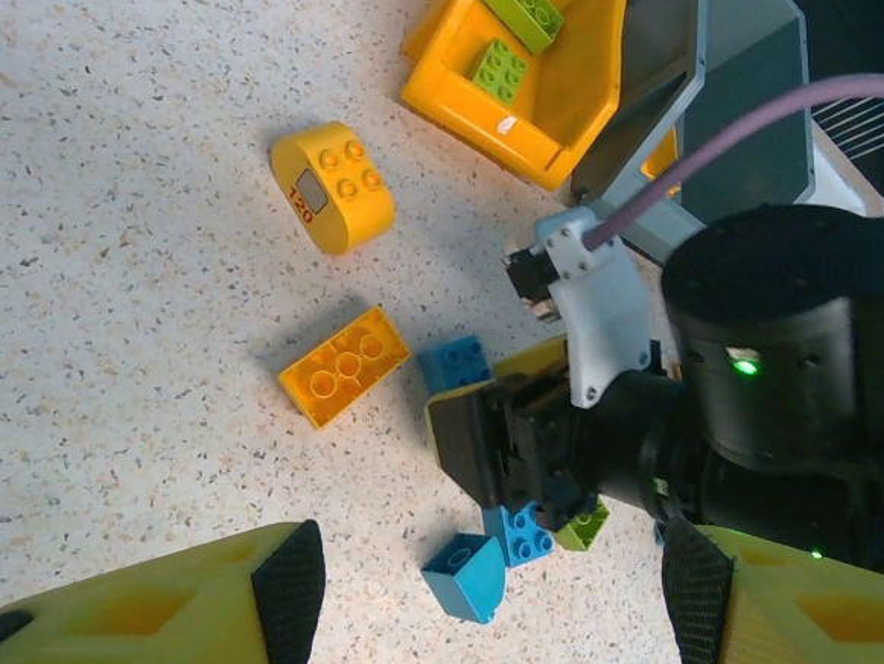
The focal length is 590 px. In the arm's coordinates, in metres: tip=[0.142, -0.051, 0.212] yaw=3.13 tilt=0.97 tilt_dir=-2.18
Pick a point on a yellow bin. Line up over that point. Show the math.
Yellow bin: pixel (586, 79)
Where the gripper would land: (193, 522)
Offset right in the picture ≈ 0.193 m
Offset up in the picture ≈ 0.280 m
Picture right, in the arm's axes = (cos(yaw), sin(yaw)) = (cos(3.13), sin(3.13)) = (-1.000, 0.012)
Picture up, in the arm's axes = (-sin(yaw), cos(yaw)) = (-0.012, -1.000)
Move = offset right × picture right + offset up × picture up = 0.193 × (-1.000, 0.012) + 0.280 × (-0.012, -1.000) = (-0.196, -0.278) m
New position = tip + move = (0.142, -0.051) + (-0.196, -0.278) = (-0.054, -0.329) m
Distance to move = √((-0.196)² + (-0.278)²) = 0.340 m
Already lined up (within 0.02 m)? 0.340 ≥ 0.02, so no
